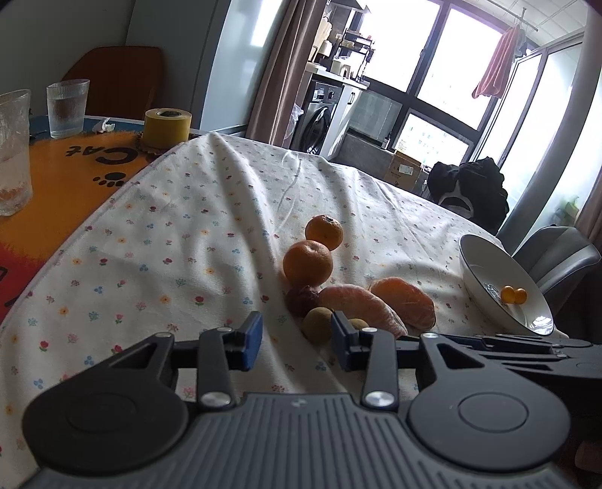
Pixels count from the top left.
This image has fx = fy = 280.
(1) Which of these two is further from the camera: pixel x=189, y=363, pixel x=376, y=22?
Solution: Pixel x=376, y=22.
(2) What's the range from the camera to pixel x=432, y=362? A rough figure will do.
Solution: 73 mm.
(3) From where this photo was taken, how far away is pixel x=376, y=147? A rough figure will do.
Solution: 2589 mm.
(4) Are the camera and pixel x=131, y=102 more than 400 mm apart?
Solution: Yes.
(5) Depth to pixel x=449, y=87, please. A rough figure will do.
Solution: 2087 mm.
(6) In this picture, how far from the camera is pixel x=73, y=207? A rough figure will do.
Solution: 225 mm.
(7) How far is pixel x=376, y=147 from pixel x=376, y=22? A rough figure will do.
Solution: 1390 mm.
